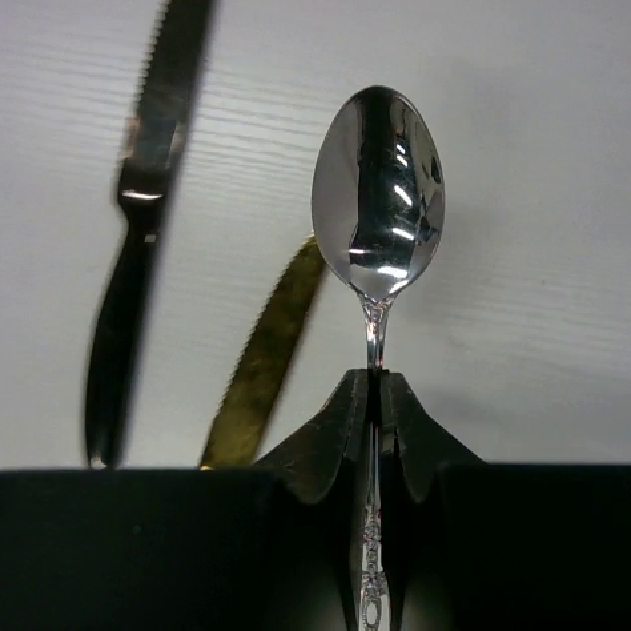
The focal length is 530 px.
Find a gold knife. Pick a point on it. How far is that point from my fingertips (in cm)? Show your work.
Where the fingertips would meet: at (373, 383), depth ≈ 14.9 cm
Gold knife: at (240, 423), depth ≈ 19.6 cm
Forward = object depth - fingertip depth = 19.6 - 14.9 = 4.7 cm
Right of the fingertips ≈ -5.0 cm
Down from the fingertips ≈ 2.2 cm
Total distance = sqrt(forward^2 + right^2 + down^2) = sqrt(4.7^2 + (-5.0)^2 + 2.2^2) = 7.2 cm
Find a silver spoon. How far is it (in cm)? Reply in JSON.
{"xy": [380, 177], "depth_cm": 12.6}
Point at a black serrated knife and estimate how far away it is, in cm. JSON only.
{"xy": [157, 132], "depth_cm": 19.0}
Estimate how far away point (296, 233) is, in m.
0.19
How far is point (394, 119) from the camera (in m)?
0.13
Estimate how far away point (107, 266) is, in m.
0.20
